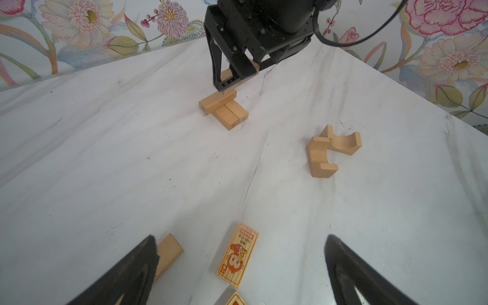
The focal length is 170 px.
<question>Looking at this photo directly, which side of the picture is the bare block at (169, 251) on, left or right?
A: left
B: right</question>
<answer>A</answer>
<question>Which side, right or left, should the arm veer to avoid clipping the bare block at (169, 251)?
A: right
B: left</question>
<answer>A</answer>
